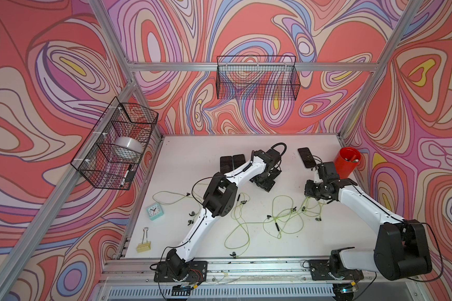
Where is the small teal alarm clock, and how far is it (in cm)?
(155, 210), 89.3 cm
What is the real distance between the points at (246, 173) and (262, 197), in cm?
33.8
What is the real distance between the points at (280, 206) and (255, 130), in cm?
53.0
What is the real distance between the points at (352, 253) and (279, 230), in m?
0.313
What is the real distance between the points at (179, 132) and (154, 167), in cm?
28.7
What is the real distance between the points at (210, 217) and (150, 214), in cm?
41.1
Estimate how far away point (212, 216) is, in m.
0.629
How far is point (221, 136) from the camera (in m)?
1.269
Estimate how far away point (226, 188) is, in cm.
60.7
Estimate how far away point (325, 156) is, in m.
1.110
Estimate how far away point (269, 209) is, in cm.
91.4
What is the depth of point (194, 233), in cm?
64.2
